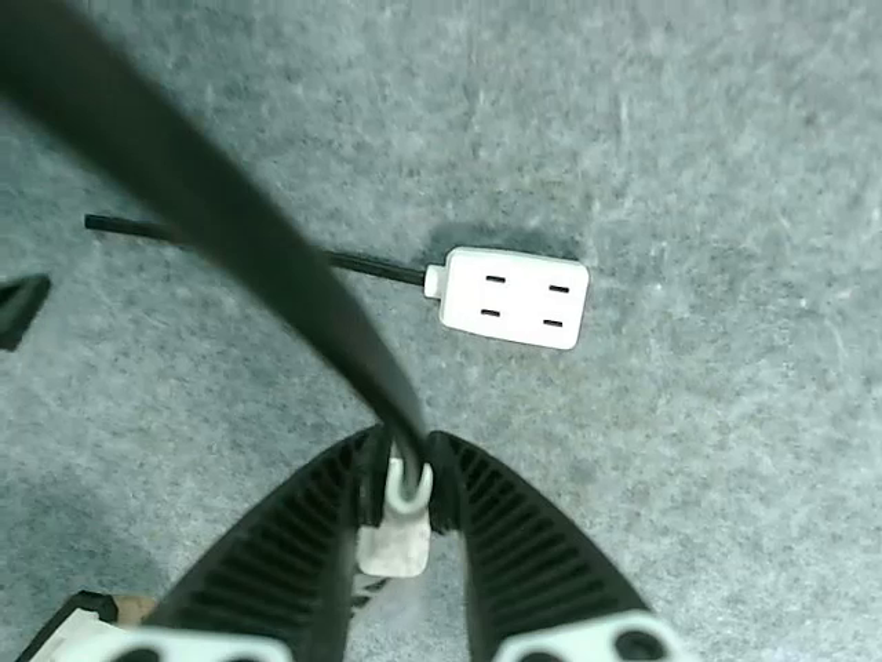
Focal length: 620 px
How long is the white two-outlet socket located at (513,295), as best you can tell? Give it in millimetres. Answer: 57 millimetres
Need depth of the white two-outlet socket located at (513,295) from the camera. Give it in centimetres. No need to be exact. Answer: 21 centimetres
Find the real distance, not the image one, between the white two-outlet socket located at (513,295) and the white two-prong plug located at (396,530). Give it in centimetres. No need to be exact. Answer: 11 centimetres
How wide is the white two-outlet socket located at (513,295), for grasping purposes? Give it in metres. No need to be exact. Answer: 0.03 metres
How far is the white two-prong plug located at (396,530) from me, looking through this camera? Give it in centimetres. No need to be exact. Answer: 12 centimetres
